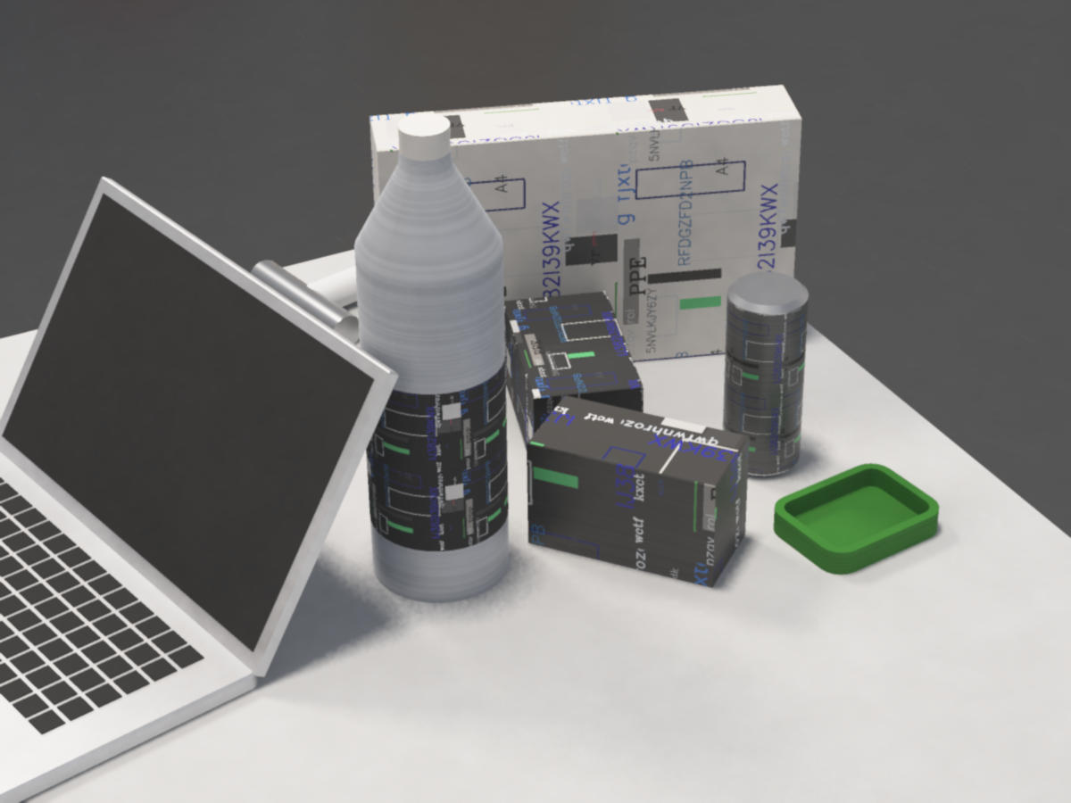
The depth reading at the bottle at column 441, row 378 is 1.45 meters.
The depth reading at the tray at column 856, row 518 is 1.61 meters.
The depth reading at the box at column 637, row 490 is 1.53 meters.
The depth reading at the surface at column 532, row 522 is 1.58 meters.
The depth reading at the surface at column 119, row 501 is 1.58 meters.
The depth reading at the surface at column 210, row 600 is 1.50 meters.
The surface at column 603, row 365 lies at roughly 1.66 meters from the camera.
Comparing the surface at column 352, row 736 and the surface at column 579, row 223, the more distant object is the surface at column 579, row 223.
